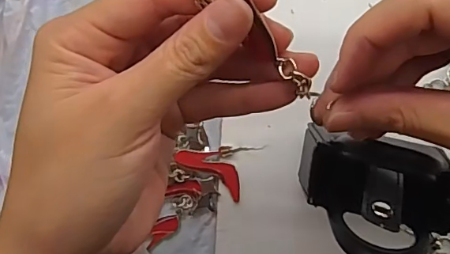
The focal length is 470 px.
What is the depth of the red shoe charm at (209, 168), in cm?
28.9
